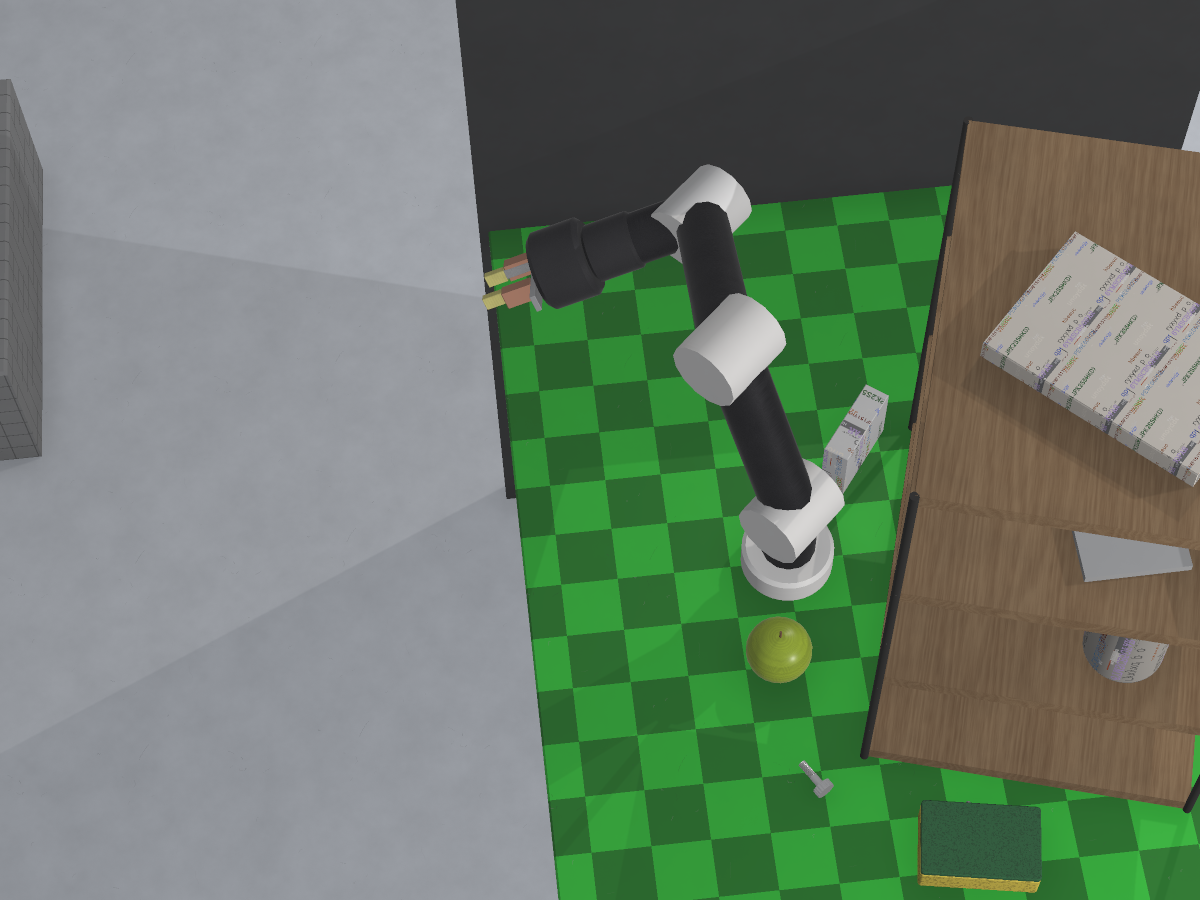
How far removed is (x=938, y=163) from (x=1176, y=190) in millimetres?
632

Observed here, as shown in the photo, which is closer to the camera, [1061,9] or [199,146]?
[1061,9]

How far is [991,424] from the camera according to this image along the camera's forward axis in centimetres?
200.6

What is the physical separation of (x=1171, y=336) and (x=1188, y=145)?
63.37 inches

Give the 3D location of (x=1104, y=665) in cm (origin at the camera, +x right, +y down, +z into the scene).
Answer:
(45.5, 19.4, 224.6)

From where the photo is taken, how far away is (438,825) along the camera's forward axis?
10.035 feet

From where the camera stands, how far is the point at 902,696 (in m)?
2.447

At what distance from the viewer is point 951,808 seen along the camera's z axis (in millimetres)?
2367

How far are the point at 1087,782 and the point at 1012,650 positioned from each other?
20.2 centimetres

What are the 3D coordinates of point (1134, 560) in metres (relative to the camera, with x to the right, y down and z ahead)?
(0.456, 0.094, 2.126)

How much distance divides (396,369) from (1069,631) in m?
1.333

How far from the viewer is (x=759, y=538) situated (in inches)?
96.34

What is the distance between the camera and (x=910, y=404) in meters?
2.630

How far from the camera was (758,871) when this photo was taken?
2.377m

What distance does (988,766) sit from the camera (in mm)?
2409

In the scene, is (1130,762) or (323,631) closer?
(1130,762)

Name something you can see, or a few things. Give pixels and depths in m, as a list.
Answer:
- bolt [819, 784]: 2.400 m
- sponge [979, 846]: 2.348 m

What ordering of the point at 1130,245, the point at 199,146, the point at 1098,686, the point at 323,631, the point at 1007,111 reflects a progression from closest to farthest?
1. the point at 1130,245
2. the point at 1098,686
3. the point at 1007,111
4. the point at 323,631
5. the point at 199,146
